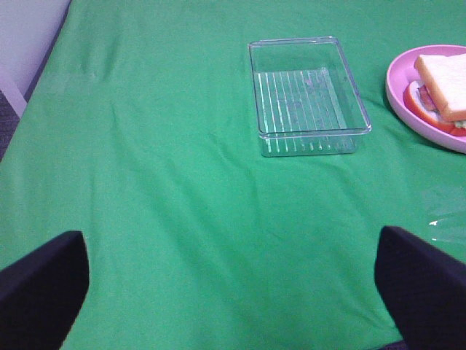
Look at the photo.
In the photo, the sandwich near (435,98) is found to the right of the gripper.
For the fingertips to be even with the sandwich near (435,98), the arm must advance 36.0 cm.
